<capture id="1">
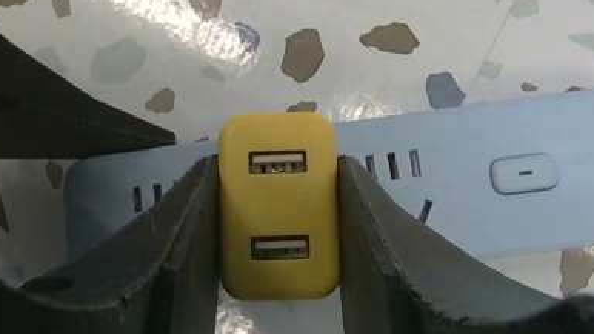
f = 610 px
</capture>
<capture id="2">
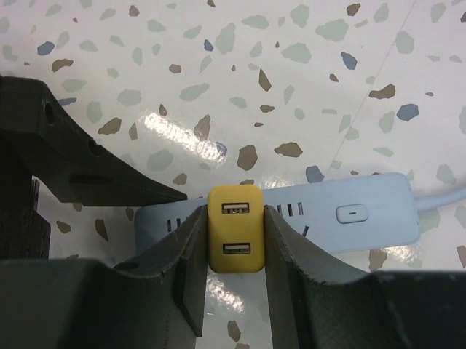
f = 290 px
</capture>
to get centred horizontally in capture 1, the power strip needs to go left.
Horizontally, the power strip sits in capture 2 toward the right.
